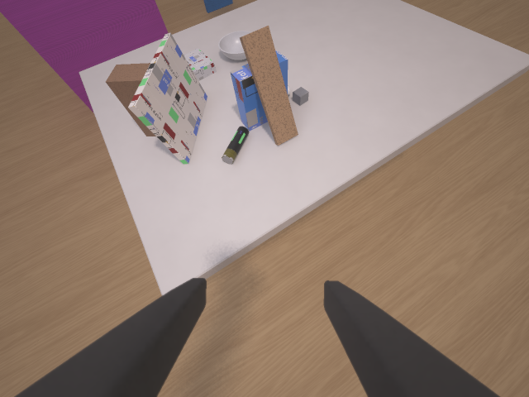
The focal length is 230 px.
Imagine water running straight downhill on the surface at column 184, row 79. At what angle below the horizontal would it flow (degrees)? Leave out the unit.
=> 79
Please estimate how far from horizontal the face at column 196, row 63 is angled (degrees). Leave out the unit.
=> 0
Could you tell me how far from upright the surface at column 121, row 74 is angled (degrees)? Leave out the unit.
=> 90
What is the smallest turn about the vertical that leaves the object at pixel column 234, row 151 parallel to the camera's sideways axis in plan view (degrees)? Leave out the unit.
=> 69
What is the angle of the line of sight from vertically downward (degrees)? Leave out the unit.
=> 29
